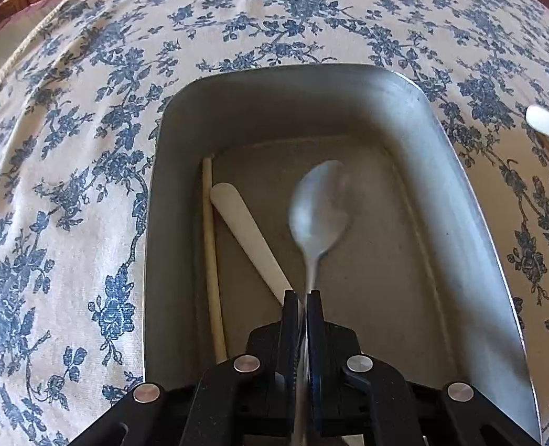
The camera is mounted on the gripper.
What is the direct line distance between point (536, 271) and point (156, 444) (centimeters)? 20.0 centimeters
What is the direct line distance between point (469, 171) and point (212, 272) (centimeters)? 16.5 centimeters
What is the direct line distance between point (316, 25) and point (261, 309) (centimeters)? 25.8 centimeters
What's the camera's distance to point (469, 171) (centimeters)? 17.6 centimeters
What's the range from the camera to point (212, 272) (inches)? 5.9 inches
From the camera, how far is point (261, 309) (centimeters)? 14.3 centimeters
